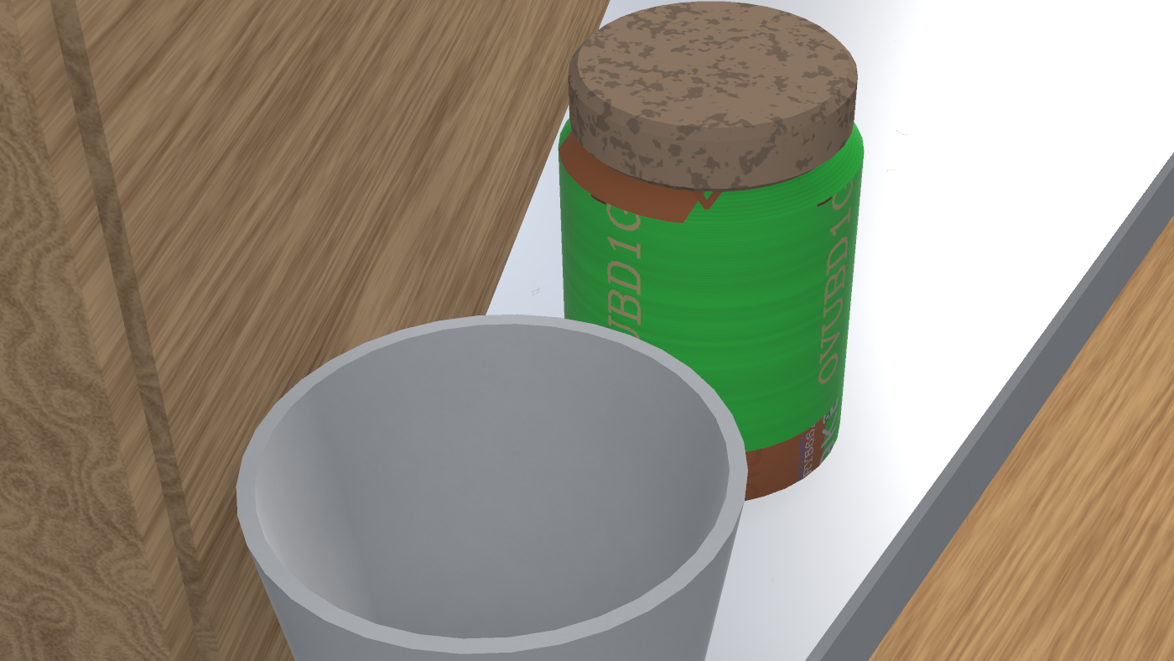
The spot at 527,16 sits 0.477 meters from the camera.
The real-world distance between the jar at 720,211 and the spot at 599,51 is approximately 0.047 meters.
Between the spot at 474,145 and the jar at 720,211, the one closer to the camera is the jar at 720,211.
